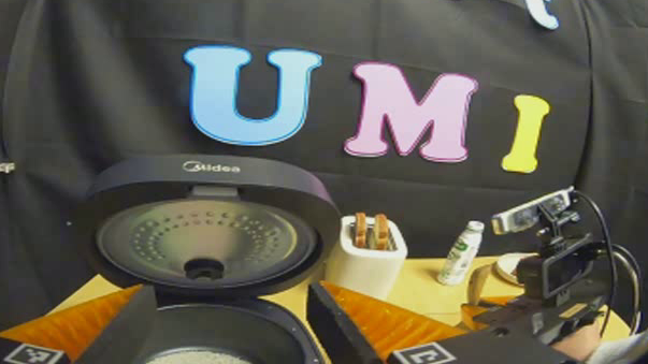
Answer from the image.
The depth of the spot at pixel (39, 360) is 53 millimetres.
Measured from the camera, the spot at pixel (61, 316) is 87 millimetres away.
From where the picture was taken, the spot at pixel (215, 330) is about 397 millimetres away.
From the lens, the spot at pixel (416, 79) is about 826 millimetres away.
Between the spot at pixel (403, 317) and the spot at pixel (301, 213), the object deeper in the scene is the spot at pixel (301, 213).
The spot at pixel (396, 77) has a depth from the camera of 819 millimetres.
